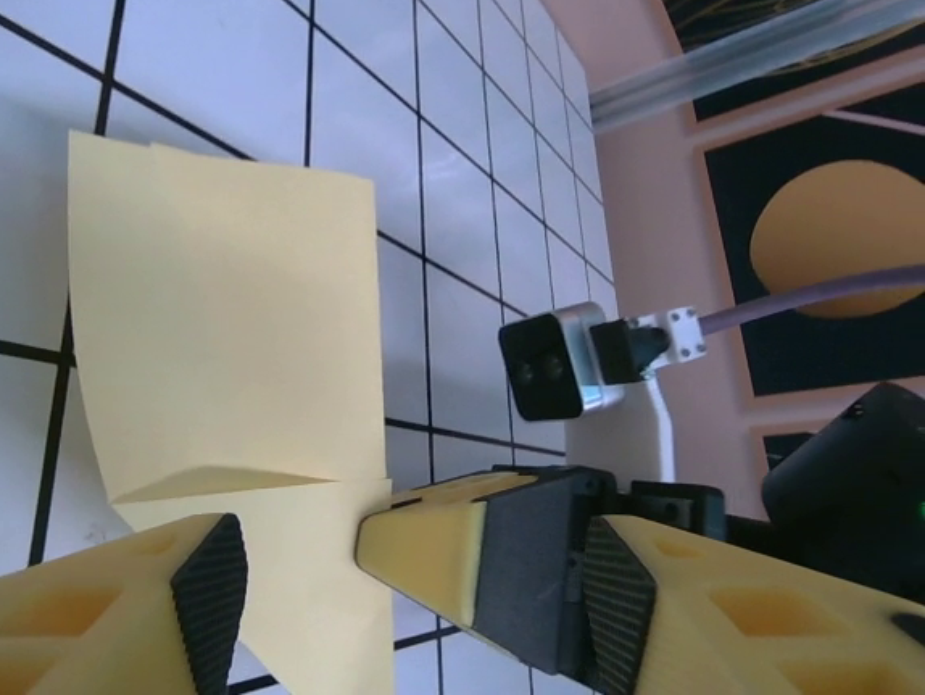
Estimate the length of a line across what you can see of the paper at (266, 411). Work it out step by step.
Actual span ≈ 8.6 cm
Endpoints: (89, 422), (380, 405)
Span in pixels = √((380 − 89)² + (422 − 405)²) = 291 px
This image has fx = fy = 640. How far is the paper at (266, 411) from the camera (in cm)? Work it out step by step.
Distance = focal length × actual span ÷ span in pixels = 640 × 8.6 ÷ 291 = 18.9 cm
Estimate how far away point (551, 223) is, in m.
0.581
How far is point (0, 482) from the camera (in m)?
0.167
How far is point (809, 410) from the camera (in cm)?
64.1
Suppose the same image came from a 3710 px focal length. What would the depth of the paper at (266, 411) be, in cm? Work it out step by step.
Distance = focal length × actual span ÷ span in pixels = 3710 × 8.6 ÷ 291 = 109.6 cm
